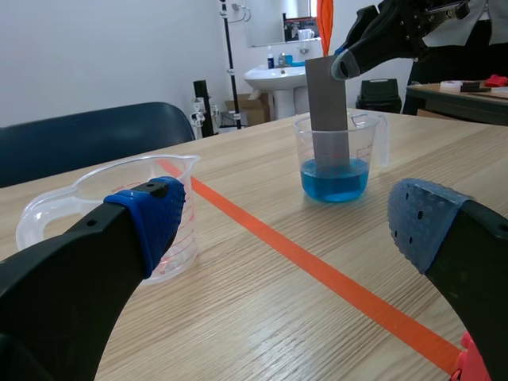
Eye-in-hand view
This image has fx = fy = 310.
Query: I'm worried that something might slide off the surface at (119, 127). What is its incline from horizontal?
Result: 53°.
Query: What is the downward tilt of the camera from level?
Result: 24°.
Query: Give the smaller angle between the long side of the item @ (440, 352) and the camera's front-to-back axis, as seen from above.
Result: 32°.
